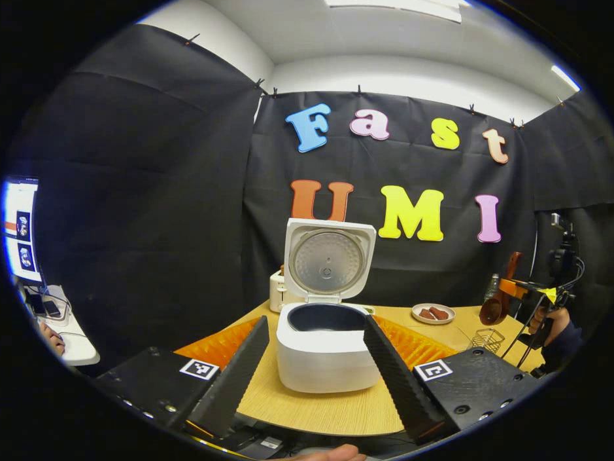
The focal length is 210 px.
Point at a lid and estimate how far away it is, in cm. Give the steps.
Position in the image: (329, 245)
Endpoints: (285, 258), (370, 264)
Apparent span = sqrt((370 - 285)^2 + (264 - 258)^2) = 85 px
Real span ≈ 21.8 cm
Distance from the camera = focal length * real span / apparent span = 210 * 21.8 / 85 = 53.9 cm
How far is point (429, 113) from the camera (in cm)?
95.3
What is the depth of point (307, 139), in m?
1.069
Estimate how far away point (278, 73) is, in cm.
123.2
